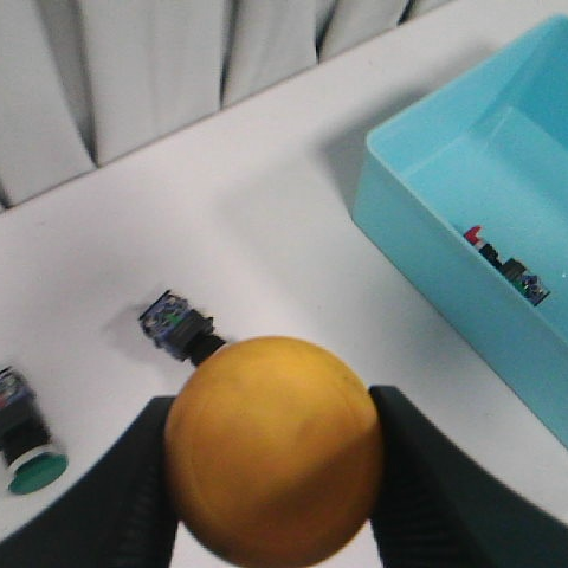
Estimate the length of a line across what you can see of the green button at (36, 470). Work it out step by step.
Real span ≈ 1.9 cm
Opposite edges: (31, 460), (44, 486)
Span in the image = √((44 − 31)² + (486 − 460)²) = 29 px
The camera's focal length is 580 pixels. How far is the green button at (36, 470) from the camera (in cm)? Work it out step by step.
Depth = focal length × real span / span in the image = 580 × 1.9 / 29 = 38.0 cm
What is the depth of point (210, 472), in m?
0.086
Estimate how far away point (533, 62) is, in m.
0.521
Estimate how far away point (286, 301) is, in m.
0.466
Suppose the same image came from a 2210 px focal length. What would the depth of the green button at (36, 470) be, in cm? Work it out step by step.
Depth = focal length × real span / span in the image = 2210 × 1.9 / 29 = 144.8 cm
